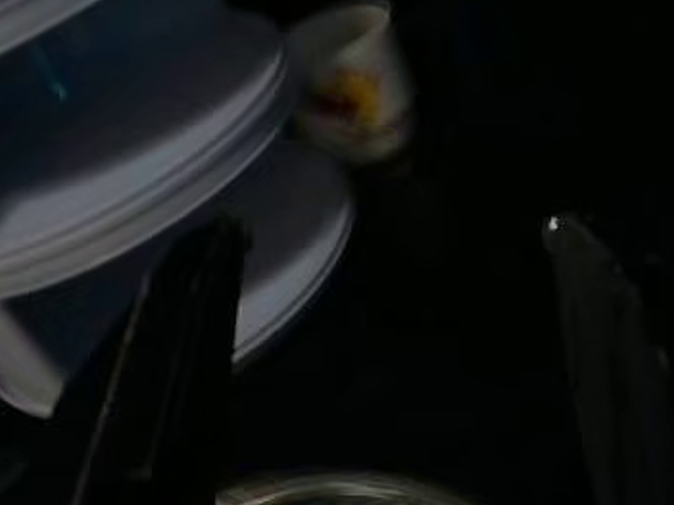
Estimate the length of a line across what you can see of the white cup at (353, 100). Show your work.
True span ≈ 10.6 cm
Edge pixels: (328, 10), (371, 162)
Apparent span = sqrt((371 - 328)^2 + (162 - 10)^2) = 158 px
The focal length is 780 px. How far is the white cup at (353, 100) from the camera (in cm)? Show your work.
Depth = focal length * true span / apparent span = 780 * 10.6 / 158 = 52.3 cm
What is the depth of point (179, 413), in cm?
6.9
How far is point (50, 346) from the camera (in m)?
0.394
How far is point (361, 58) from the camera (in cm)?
48.2
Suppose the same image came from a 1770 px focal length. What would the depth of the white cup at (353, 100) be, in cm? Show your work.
Depth = focal length * true span / apparent span = 1770 * 10.6 / 158 = 118.7 cm
